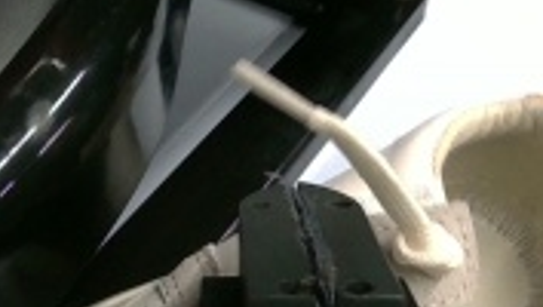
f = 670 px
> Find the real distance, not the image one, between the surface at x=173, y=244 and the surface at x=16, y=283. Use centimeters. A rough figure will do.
Somewhere around 11 cm.
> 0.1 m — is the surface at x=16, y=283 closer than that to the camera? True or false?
true
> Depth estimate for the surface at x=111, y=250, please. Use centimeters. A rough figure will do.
Estimated at 18 cm.
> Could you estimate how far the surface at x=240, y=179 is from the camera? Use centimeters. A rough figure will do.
Close to 20 cm.
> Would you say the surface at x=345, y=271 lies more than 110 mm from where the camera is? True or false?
false
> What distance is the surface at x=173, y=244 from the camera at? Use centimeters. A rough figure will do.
Depth: 18 cm.
